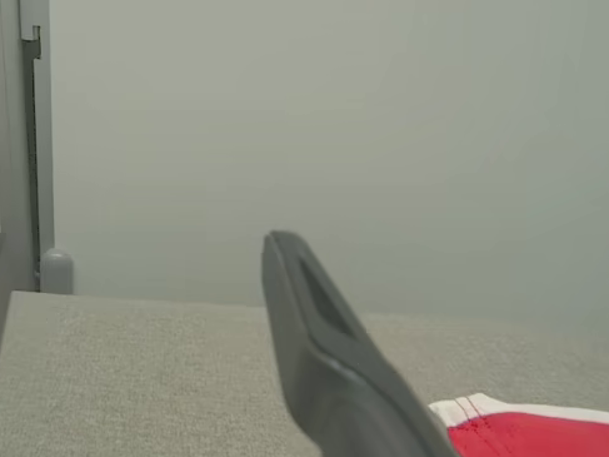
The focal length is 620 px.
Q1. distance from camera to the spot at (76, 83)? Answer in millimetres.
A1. 618 mm

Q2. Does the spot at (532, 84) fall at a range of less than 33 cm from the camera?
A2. No

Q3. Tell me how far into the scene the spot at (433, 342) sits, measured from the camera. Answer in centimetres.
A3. 43 cm

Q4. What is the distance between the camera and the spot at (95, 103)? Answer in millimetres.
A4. 630 mm

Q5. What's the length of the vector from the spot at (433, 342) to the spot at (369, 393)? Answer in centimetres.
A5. 36 cm

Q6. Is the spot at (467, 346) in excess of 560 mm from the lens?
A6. No

